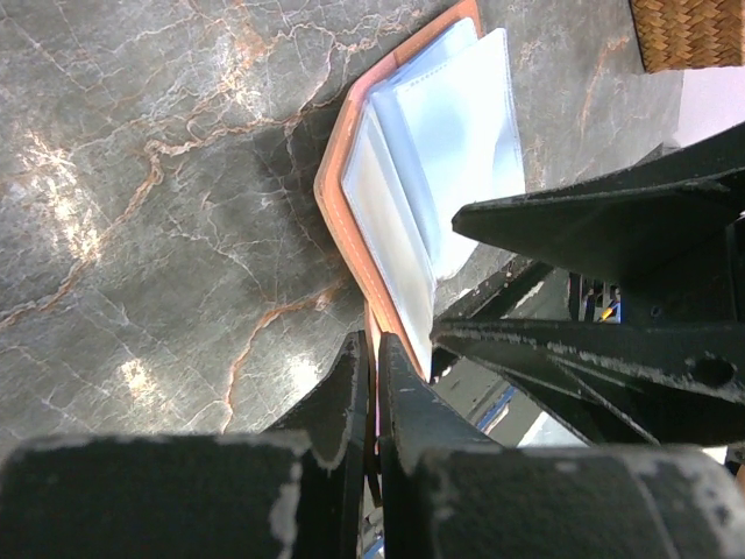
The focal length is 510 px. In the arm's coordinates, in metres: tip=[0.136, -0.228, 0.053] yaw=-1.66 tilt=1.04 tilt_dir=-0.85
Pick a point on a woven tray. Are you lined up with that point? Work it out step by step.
Woven tray: pixel (694, 32)
Where the gripper would land if it went straight down: (275, 315)
Gap right in the picture ≈ 0.393 m
Gap up in the picture ≈ 0.165 m
Picture right, in the arm's axes = (cos(yaw), sin(yaw)) = (cos(-1.66), sin(-1.66)) = (-0.089, -0.996)
Picture up, in the arm's axes = (-sin(yaw), cos(yaw)) = (0.996, -0.089)
Move = gap right * picture right + gap up * picture up = 0.393 * (-0.089, -0.996) + 0.165 * (0.996, -0.089) = (0.129, -0.406) m
Goal = tip + move = (0.136, -0.228) + (0.129, -0.406) = (0.265, -0.634) m
Length of the move = sqrt(0.129^2 + (-0.406)^2) = 0.426 m
Lined up (within 0.02 m)? 0.426 >= 0.02, so no
